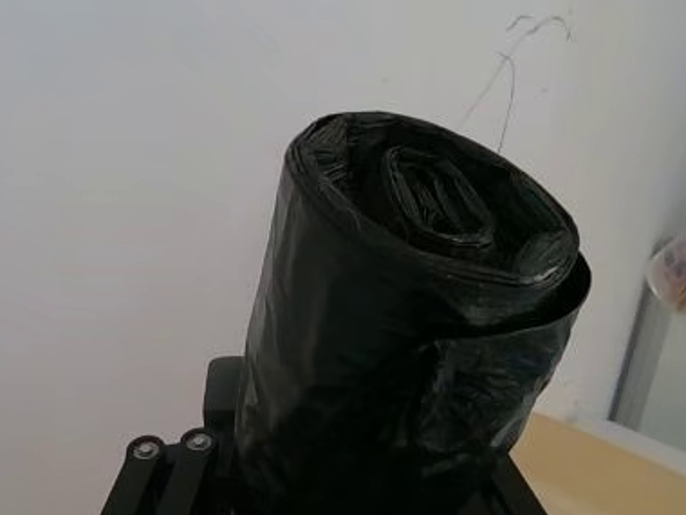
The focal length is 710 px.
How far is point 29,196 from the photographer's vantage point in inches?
12.12

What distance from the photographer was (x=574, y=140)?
76.7 centimetres

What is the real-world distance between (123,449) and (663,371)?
2.817 ft

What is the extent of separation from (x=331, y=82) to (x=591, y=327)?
2.019 ft

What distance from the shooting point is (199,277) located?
0.404m

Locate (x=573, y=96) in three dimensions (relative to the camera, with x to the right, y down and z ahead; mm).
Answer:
(227, -158, 738)

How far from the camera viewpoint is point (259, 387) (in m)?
0.123

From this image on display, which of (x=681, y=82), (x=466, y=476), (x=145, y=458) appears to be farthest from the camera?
(x=681, y=82)

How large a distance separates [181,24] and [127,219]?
10.0 centimetres

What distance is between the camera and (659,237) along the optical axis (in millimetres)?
1073

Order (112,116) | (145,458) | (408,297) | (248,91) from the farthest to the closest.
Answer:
(248,91)
(112,116)
(145,458)
(408,297)

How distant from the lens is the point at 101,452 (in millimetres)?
371

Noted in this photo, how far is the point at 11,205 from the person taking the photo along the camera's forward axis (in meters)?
0.301

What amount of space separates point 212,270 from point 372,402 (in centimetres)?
31.6

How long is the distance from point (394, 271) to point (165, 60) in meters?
0.291

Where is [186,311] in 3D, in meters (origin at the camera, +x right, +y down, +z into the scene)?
(-0.090, 0.031, 0.401)

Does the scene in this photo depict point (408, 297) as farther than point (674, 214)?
No

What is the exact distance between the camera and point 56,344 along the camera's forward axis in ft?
1.095

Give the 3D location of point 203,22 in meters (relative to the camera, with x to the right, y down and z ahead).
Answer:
(-0.071, -0.118, 0.366)

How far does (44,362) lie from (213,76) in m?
0.171

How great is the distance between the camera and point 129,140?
1.131 feet

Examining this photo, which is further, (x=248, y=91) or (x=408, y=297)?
(x=248, y=91)

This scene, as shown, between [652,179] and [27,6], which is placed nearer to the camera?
[27,6]
